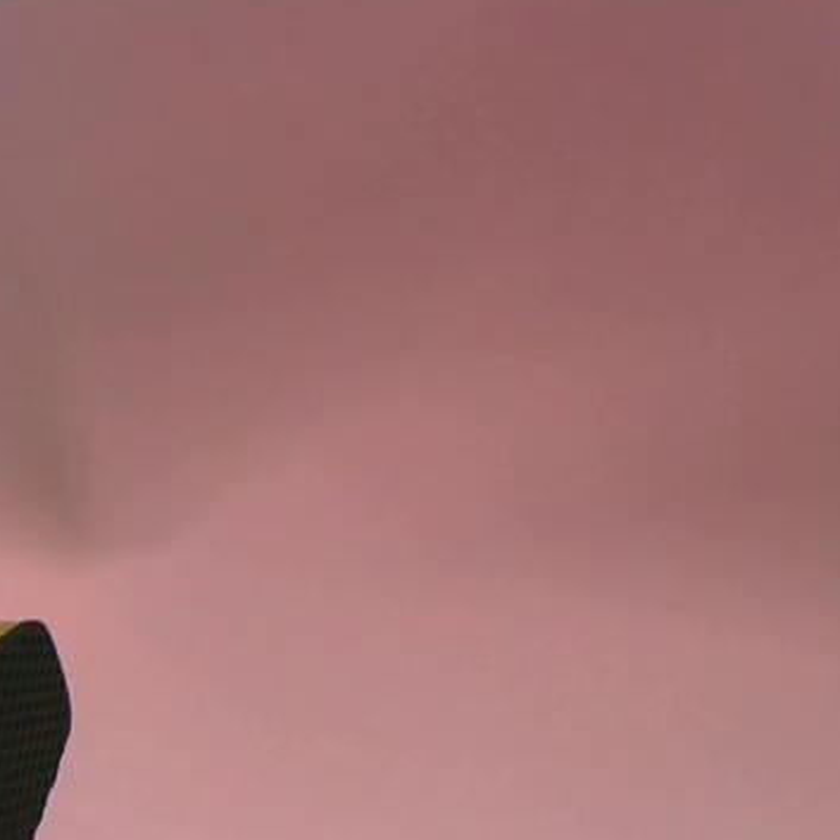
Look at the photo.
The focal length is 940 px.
Q: In the end effector's frame, what displacement reaches the pink sheet at (517, 301)? Answer in cm.
A: Estimate: 0.0 centimeters left, 3.6 centimeters up and 0.8 centimeters forward.
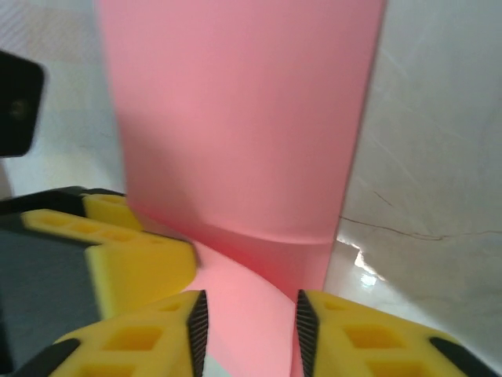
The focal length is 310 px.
Q: In the end effector's frame, what displacement reaches the pink sheet at (239, 94)? Answer in cm.
A: Estimate: 0.5 centimeters left, 5.2 centimeters up and 6.0 centimeters forward.
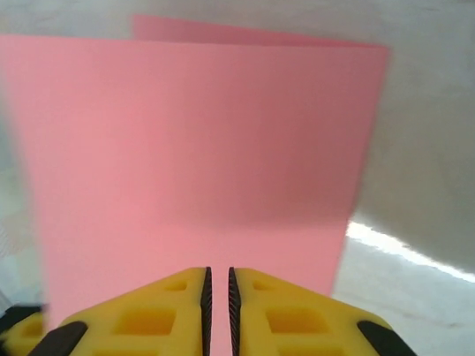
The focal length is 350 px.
Q: In the end effector's frame, what displacement reaches the pink sheet at (175, 156)? Answer in cm.
A: Estimate: 1.7 centimeters left, 1.0 centimeters up and 5.6 centimeters forward.
